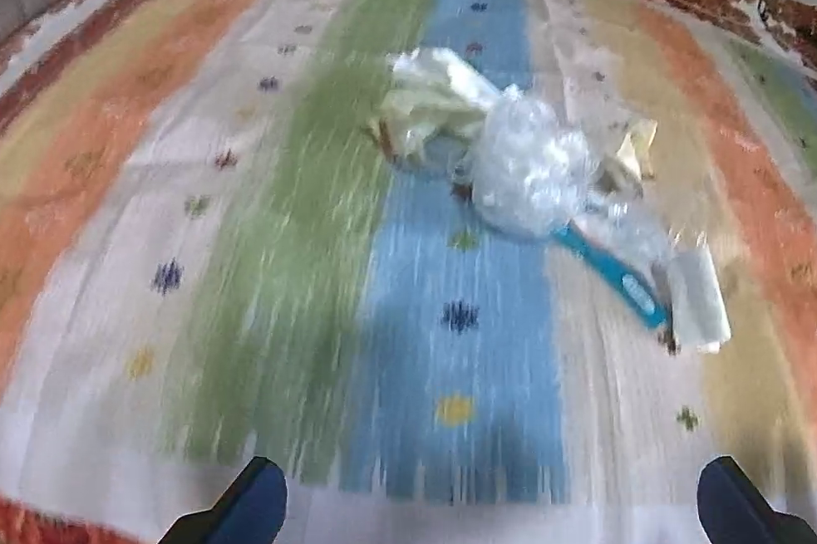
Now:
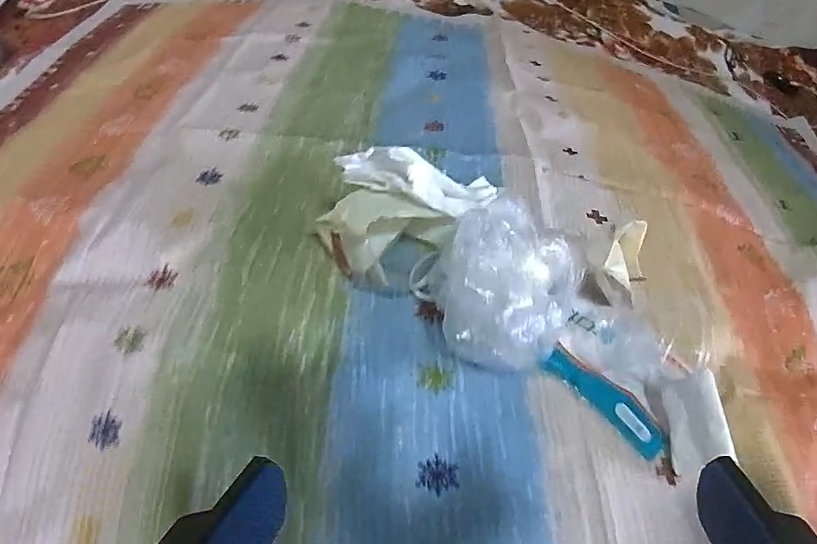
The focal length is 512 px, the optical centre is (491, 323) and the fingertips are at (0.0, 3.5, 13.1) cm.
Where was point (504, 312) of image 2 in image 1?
[524, 180]
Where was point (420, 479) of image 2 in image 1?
[445, 317]
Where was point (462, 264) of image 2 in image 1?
[490, 141]
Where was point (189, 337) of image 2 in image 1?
[249, 203]
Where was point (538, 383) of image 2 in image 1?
[554, 252]
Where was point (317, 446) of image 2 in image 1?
[356, 287]
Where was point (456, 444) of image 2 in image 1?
[478, 293]
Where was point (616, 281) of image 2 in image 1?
[628, 173]
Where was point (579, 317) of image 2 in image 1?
[595, 208]
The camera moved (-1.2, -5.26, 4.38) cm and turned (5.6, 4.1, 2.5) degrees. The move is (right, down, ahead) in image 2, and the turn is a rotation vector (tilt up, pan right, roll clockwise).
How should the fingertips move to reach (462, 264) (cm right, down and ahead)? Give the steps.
Same point in image 1: (490, 141)
Lens distortion: too large to triangulate
Depth by eye ≈ 27.6 cm
Right of the camera = (x - centre x) × depth / focal length = (462 - 491) × 27.6 / 512 = -1.6 cm
Down from the camera = (y - centre y) × depth / focal length = (264 - 323) × 27.6 / 512 = -3.2 cm
From the fingertips = (right, down, depth) - fingertips = (-1.6, -3.2, 27.6) - (0.0, 3.5, 13.1) = (-1.6, -6.7, 14.5) cm
Between the fingers? no
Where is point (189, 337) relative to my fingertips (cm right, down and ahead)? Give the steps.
Same point in image 1: (249, 203)
Lens distortion: too large to triangulate
Depth by eye ≈ 26.6 cm
Right of the camera ≈ -18.0 cm
Down from the camera ≈ 0.8 cm
From the fingertips = (right, down, depth) - fingertips = (-18.0, 0.8, 26.6) - (0.0, 3.5, 13.1) = (-18.0, -2.7, 13.5) cm
Between the fingers? no
